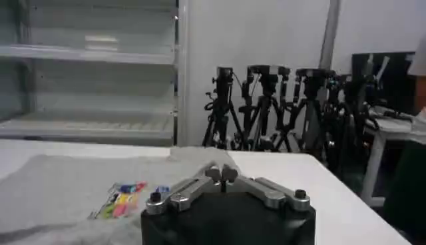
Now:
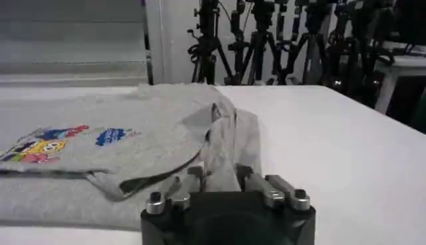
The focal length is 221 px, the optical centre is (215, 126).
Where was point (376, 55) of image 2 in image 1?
[364, 121]
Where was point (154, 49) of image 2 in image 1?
[179, 105]
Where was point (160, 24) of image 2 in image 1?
[183, 85]
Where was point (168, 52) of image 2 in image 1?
[188, 107]
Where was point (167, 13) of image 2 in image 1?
[190, 77]
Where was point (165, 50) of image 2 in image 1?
[186, 105]
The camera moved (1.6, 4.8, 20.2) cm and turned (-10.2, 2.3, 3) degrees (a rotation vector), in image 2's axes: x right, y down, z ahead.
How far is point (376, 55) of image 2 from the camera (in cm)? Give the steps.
Same point in image 1: (364, 121)
Lens distortion: small
Corrected for the turn = (364, 121) rotated by (10.2, -2.3, -3) degrees = (353, 74)
Shift in x = 353 - 376 = -23 px
Pixels from centre = 353 - 215 = 138 px
Depth = (focal length · move right - pixels from centre · move ahead) / shift = (221 · 1.6 - 138 · 20.2) / (-23) = (353.6 - 2787.6) / (-23) = -2434 / (-23) = 105.8 cm
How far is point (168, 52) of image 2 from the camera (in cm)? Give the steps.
Same point in image 1: (188, 107)
Lens distortion: small
Corrected for the turn = (188, 107) rotated by (10.2, -2.3, -3) degrees = (176, 68)
Shift in y = 68 - 52 = 16 px
Pixels from centre = 68 - 126 = -58 px
Depth = (focal length · move down - pixels from centre · move ahead) / shift = (221 · 4.8 - (-58) · 20.2) / 16 = (1060.8 - (-1171.6)) / 16 = 2232.4 / 16 = 139.5 cm
